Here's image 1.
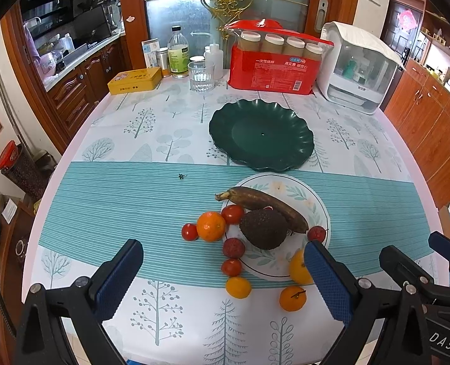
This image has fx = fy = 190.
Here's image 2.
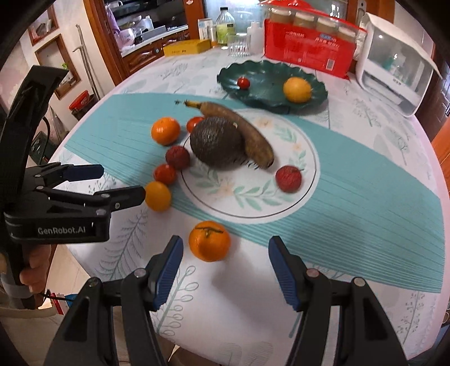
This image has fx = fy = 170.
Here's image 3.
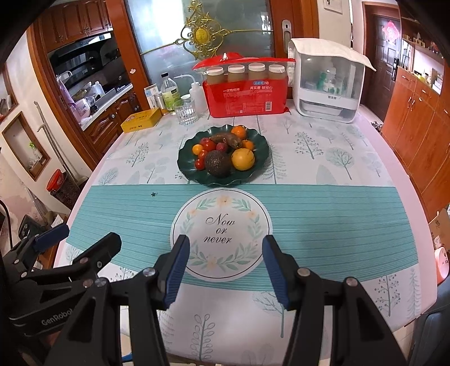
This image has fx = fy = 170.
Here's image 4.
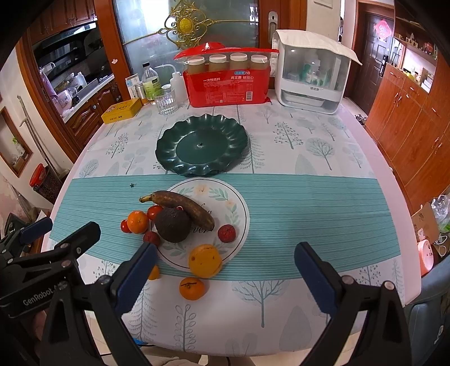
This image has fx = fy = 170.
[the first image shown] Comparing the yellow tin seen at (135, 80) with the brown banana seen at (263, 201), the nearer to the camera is the brown banana.
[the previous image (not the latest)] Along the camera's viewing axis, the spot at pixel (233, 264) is 11.3 inches out.
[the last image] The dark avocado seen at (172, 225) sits 10.8 inches from the camera.
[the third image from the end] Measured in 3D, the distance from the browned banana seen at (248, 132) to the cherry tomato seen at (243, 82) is 6.7 inches.
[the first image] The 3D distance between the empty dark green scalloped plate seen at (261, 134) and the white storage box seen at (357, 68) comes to 17.7 inches.
